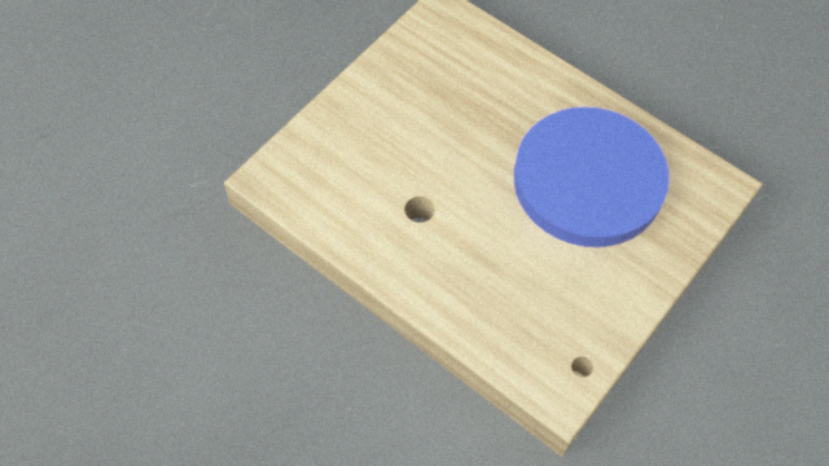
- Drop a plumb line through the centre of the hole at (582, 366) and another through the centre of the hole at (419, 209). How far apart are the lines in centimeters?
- 7 cm
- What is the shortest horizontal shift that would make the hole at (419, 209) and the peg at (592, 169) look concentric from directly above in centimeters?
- 5 cm
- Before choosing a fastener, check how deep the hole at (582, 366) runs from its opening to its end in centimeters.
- 1 cm
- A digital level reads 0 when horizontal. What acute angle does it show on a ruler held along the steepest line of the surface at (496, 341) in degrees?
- 0°
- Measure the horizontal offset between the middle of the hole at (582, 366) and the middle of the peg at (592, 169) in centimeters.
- 6 cm
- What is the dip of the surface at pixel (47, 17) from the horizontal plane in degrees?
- 0°
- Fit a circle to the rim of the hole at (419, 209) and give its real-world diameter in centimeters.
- 1 cm
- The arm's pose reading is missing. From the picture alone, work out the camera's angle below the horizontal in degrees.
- 61°
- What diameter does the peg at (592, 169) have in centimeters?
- 4 cm
